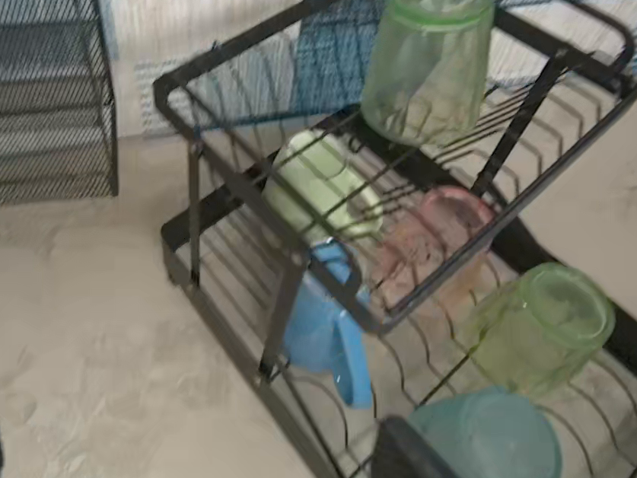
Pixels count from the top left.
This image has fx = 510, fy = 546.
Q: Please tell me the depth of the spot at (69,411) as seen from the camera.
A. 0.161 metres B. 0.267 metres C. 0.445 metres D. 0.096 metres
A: C.
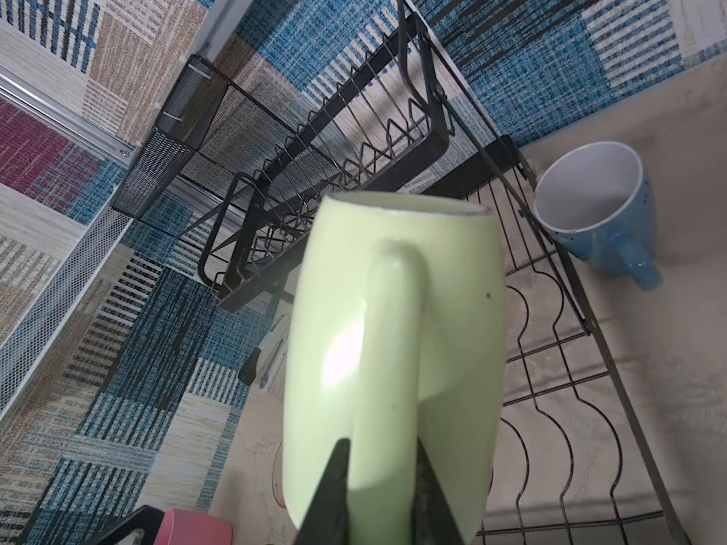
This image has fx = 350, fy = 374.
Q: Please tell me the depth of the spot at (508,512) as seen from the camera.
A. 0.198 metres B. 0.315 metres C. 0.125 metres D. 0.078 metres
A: B.
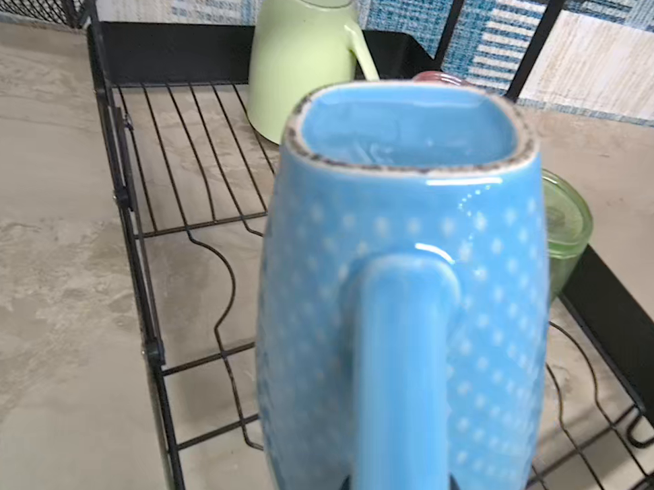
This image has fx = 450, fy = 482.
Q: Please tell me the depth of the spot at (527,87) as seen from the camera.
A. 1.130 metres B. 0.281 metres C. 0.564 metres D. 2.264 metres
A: C.
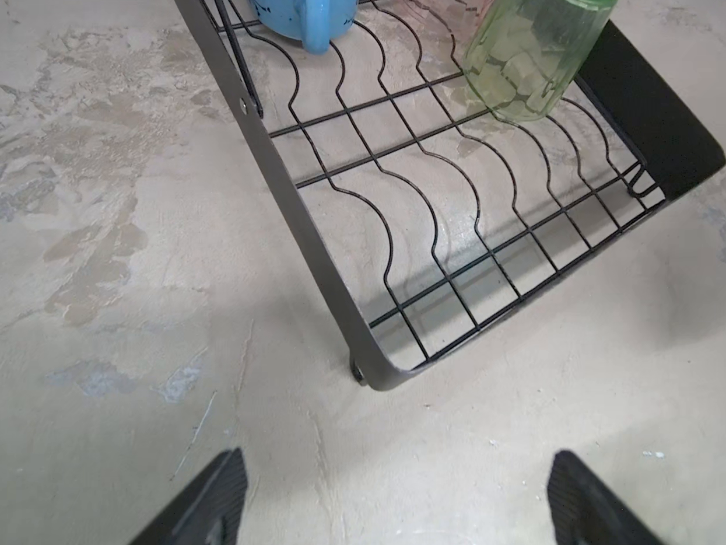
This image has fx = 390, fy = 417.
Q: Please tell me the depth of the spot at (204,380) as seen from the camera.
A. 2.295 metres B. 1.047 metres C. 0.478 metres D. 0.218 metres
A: D.
